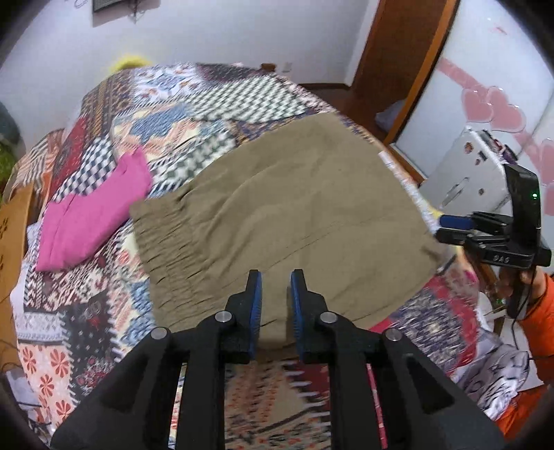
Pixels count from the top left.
Give the depth of the pants at pixel x=284, y=215 relative to the camera. Don't guess: give "None" if it isn't shown. 191 millimetres
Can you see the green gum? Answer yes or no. no
